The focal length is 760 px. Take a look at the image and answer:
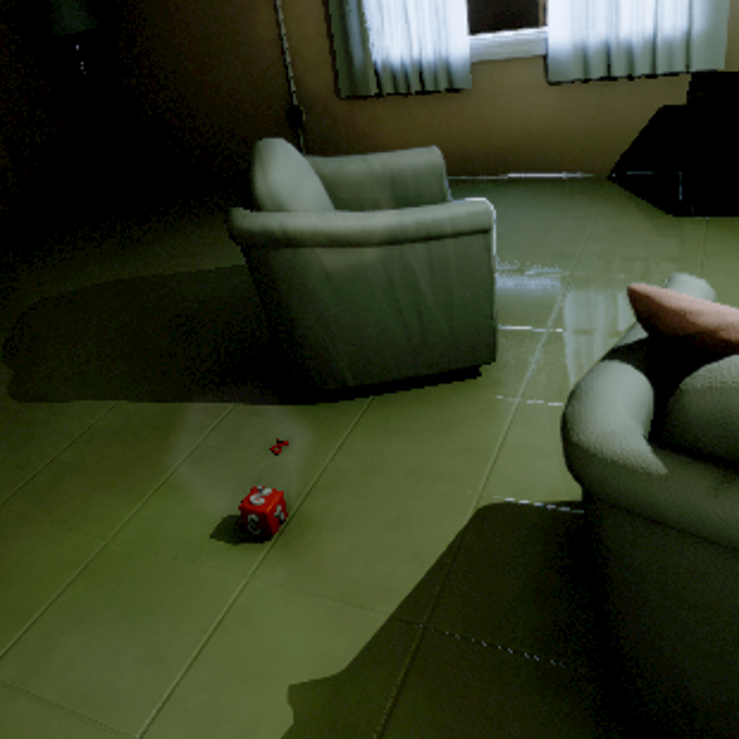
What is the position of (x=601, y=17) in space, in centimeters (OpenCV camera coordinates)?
(122, -188, 406)

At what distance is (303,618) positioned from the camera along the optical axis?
77.3 inches

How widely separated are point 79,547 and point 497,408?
1.41 metres

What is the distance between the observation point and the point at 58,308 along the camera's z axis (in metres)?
3.88

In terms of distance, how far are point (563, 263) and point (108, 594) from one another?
7.99 ft

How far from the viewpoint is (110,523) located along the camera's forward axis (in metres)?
2.35

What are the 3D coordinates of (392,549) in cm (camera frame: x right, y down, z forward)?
(5, 48, 214)

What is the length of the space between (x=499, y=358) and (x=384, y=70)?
2.51m

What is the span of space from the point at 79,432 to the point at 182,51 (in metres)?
3.38

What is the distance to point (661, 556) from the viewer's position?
4.13ft

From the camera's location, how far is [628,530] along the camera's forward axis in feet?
4.16

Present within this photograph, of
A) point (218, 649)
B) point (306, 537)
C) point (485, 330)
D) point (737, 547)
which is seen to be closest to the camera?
point (737, 547)

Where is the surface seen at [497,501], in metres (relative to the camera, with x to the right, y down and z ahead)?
(0.35, 0.37, 2.25)

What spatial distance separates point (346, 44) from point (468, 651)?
387 cm

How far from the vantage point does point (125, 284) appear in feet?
13.2

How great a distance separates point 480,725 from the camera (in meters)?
1.68

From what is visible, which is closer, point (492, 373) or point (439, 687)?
point (439, 687)

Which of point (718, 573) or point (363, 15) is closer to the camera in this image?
point (718, 573)

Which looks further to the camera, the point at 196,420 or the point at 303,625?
the point at 196,420

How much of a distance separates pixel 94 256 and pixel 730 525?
4144 mm

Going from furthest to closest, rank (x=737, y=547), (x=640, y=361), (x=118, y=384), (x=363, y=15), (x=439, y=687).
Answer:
(x=363, y=15), (x=118, y=384), (x=439, y=687), (x=640, y=361), (x=737, y=547)

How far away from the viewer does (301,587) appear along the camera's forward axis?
2.05 m

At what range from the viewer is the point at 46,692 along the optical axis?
6.06 feet
